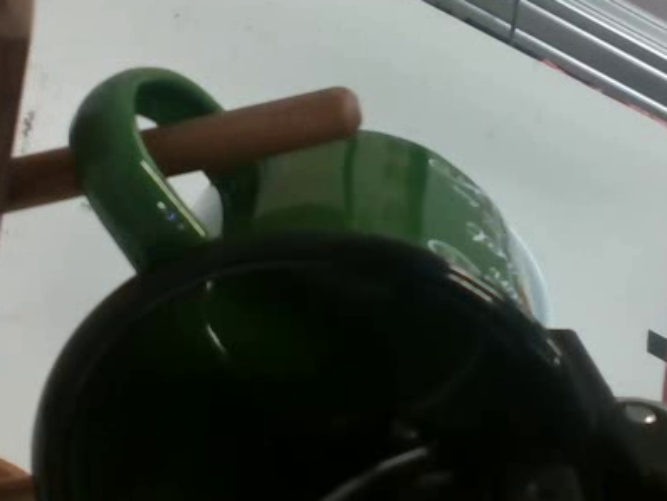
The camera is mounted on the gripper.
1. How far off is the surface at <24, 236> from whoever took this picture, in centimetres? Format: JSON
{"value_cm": 51.2}
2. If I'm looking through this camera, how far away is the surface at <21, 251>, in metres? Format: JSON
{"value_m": 0.506}
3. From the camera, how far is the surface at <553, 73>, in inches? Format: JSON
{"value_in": 29.4}
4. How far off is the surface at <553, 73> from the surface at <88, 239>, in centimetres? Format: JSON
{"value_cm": 38.6}
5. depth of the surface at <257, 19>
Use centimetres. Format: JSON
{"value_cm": 67.1}
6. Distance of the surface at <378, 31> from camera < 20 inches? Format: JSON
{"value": false}
